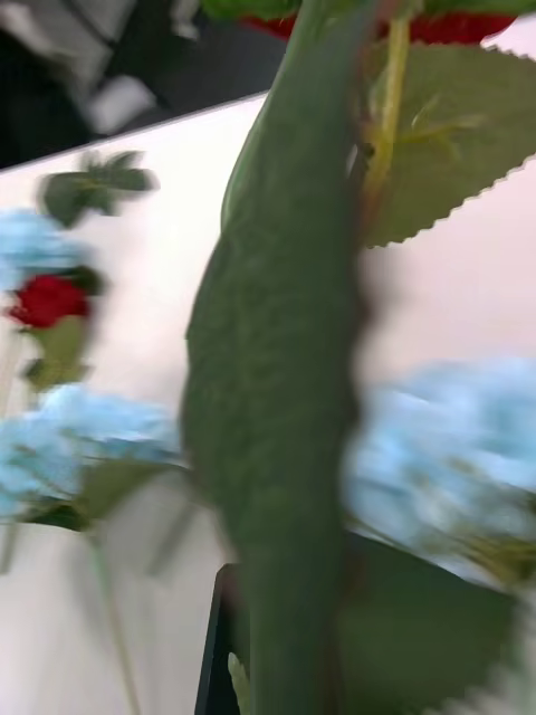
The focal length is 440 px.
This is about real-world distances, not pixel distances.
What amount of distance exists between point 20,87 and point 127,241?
111.9 centimetres

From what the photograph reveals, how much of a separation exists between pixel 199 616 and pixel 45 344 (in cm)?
31.3

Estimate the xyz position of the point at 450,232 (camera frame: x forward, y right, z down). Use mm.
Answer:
(291, 125, -84)

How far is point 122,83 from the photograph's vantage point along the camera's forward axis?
2.127m

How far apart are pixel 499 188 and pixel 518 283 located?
0.071m

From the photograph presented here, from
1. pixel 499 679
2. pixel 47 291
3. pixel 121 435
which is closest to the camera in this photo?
pixel 499 679

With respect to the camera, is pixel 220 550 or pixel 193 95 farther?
pixel 193 95

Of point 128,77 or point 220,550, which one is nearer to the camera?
point 220,550

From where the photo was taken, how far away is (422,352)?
10.89 inches

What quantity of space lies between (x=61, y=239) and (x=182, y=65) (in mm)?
2097

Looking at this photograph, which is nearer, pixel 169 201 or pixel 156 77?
pixel 169 201

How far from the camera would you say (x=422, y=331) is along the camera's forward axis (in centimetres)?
28.1

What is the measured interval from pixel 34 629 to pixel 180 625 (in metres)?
0.176

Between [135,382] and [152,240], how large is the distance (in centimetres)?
16.1

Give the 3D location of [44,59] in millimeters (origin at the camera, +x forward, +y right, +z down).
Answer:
(1322, -665, -912)

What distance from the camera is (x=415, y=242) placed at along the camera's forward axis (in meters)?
0.303

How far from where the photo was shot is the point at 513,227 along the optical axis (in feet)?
0.883

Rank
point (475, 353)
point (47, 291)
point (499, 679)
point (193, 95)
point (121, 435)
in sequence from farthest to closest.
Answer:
point (193, 95), point (47, 291), point (121, 435), point (475, 353), point (499, 679)

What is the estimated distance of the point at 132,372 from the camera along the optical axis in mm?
425

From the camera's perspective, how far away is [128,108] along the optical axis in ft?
7.158

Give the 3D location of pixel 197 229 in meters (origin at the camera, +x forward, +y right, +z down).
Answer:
(0.439, -0.065, -0.130)

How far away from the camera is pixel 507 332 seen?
0.828ft

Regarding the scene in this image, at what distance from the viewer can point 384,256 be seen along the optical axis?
31.3 centimetres
